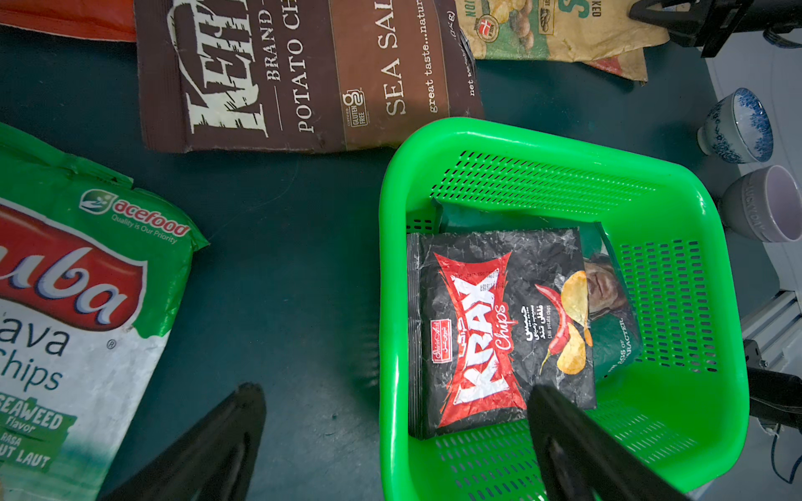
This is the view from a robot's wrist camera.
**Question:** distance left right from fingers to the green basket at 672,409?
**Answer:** right 28.5 centimetres

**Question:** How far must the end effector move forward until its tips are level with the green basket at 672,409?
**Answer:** 12.3 centimetres

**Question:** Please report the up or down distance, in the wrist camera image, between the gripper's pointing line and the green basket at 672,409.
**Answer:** down 18.7 centimetres

